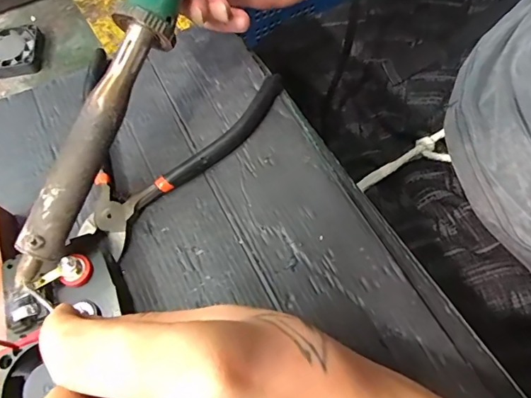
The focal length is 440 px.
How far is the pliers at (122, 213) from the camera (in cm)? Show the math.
Opposite edges: (108, 61), (109, 249)
Actual size across the view ≈ 11.7 cm
Size in the image = √((109 − 108)² + (249 − 61)²) = 188 px
Distance = focal length × actual size / size in the image = 440 × 11.7 / 188 = 27.4 cm
